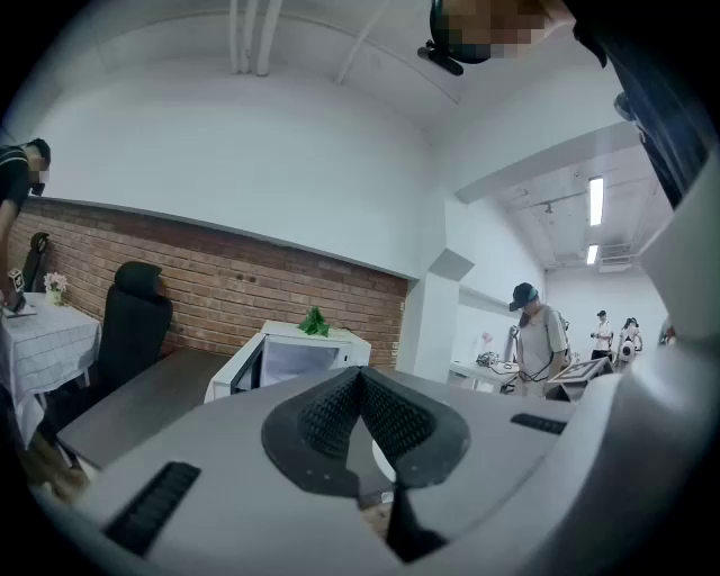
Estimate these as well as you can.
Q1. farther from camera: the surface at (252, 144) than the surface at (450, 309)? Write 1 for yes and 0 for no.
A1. 0

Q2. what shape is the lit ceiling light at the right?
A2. It's a long, narrow rectangle.

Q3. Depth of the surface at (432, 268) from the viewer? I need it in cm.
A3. 117.2 centimeters

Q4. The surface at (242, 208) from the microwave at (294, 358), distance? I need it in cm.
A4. 80.0 centimeters

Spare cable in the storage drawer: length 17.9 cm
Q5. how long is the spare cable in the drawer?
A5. The spare cable is 17.9 cm long.

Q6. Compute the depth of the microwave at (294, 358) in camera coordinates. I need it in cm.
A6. 76.8 centimeters

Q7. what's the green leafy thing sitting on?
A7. It's on top of the white microwave.

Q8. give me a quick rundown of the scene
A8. It's an indoor room with white upper walls and a brick lower wall, seen through a fisheye lens with gripper jaws in the foreground. There are tables, black chairs and a white microwave on the left and in the middle. Several people are around, including one in a cap and light shirt working at a table on the right.

